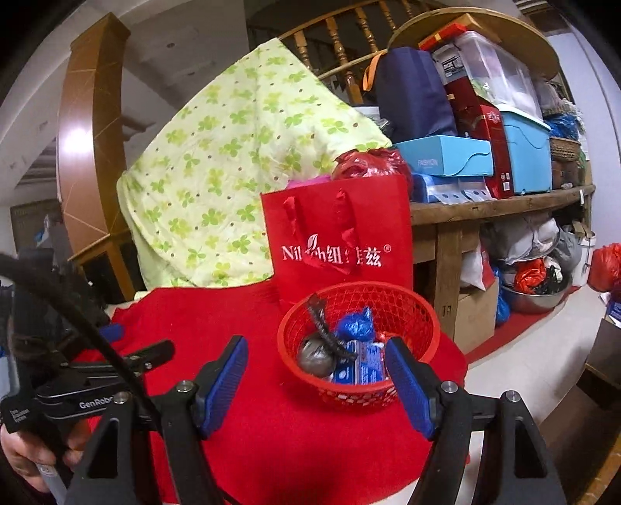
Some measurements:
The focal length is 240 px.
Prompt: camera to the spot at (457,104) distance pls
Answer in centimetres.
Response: Depth: 53.0 cm.

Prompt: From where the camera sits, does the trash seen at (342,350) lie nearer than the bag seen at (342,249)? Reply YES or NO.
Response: YES

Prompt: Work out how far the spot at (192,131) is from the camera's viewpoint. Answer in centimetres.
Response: Roughly 103.4 cm.

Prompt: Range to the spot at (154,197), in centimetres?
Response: Roughly 106.9 cm from the viewpoint.

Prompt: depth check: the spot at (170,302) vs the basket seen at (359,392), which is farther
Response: The spot at (170,302) is the farther one.

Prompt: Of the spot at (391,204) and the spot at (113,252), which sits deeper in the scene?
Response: Probably the spot at (113,252).

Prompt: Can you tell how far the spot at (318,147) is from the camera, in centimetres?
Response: The spot at (318,147) sits about 74.2 cm away.

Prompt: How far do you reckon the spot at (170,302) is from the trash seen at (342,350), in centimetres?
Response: Somewhere around 85.1 cm.

